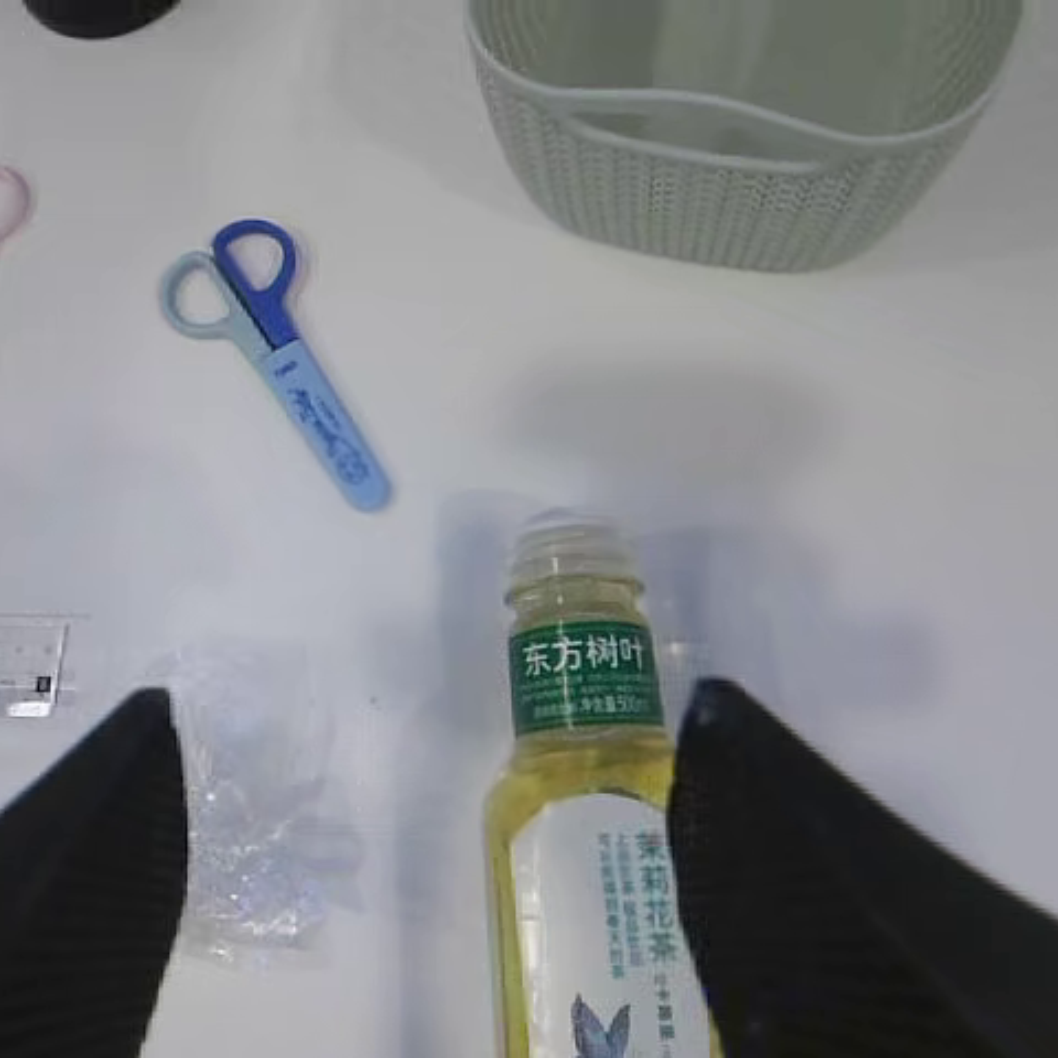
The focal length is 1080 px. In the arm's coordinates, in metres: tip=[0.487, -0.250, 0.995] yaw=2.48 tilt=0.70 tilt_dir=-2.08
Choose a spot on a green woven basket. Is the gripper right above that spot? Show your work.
Green woven basket: at (737, 113)
Spot straight below the gripper: (498, 756)
Offset right in the picture ≈ 0.067 m
Offset up in the picture ≈ 0.155 m
Picture right, in the arm's axes = (cos(yaw), sin(yaw)) = (cos(2.48), sin(2.48)) = (-0.789, 0.614)
Picture up, in the arm's axes = (-sin(yaw), cos(yaw)) = (-0.614, -0.789)
Move = offset right * picture right + offset up * picture up = 0.067 * (-0.789, 0.614) + 0.155 * (-0.614, -0.789) = (-0.148, -0.081) m
New position = tip + move = (0.487, -0.250) + (-0.148, -0.081) = (0.339, -0.331) m
Length of the move = sqrt((-0.148)^2 + (-0.081)^2) = 0.169 m
Lined up (within 0.02 m)? 0.169 >= 0.02, so no
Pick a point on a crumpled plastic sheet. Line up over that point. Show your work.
Crumpled plastic sheet: at (254, 818)
Spot straight below the gripper: (498, 756)
Offset right in the picture ≈ -0.076 m
Offset up in the picture ≈ -0.018 m
Picture right, in the arm's axes = (cos(yaw), sin(yaw)) = (cos(2.48), sin(2.48)) = (-0.789, 0.614)
Picture up, in the arm's axes = (-sin(yaw), cos(yaw)) = (-0.614, -0.789)
Move = offset right * picture right + offset up * picture up = -0.076 * (-0.789, 0.614) + (-0.018) * (-0.614, -0.789) = (0.071, -0.032) m
New position = tip + move = (0.487, -0.250) + (0.071, -0.032) = (0.558, -0.282) m
Length of the move = sqrt(0.071^2 + (-0.032)^2) = 0.078 m
Already lined up (within 0.02 m)? 0.078 >= 0.02, so no
